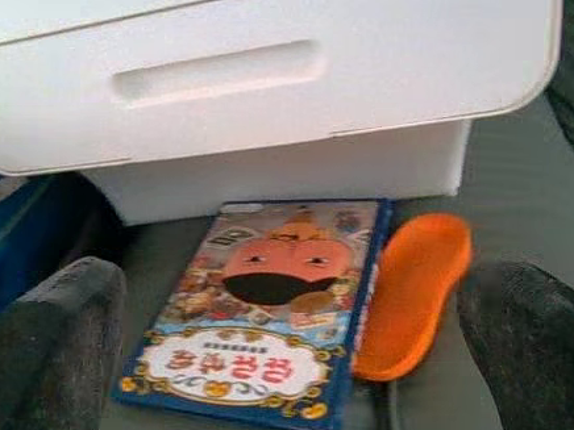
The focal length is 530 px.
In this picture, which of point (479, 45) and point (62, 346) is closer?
point (62, 346)

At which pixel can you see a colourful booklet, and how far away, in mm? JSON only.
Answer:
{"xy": [269, 304], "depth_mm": 336}

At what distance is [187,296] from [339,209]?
128mm

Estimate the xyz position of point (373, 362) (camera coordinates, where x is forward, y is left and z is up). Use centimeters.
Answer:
(30.0, -4.9, -8.3)

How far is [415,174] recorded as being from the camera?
1.310ft

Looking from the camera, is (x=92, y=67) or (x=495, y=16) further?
(x=92, y=67)

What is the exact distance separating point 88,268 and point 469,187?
38.5 centimetres

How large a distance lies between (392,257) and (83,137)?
0.216 meters

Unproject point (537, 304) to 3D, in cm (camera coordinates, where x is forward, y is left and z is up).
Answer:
(8.2, -3.8, -1.4)

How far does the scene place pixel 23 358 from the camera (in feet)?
0.203

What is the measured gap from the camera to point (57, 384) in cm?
6.5

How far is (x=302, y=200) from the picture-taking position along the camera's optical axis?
1.367 ft

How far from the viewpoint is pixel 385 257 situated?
36.0cm

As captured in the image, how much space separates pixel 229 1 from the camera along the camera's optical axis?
11.37 inches

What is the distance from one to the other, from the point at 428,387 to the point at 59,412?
0.269 metres

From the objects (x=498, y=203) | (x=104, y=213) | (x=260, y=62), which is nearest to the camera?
(x=260, y=62)

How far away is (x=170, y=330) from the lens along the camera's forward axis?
0.337 metres

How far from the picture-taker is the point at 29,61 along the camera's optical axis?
317 mm
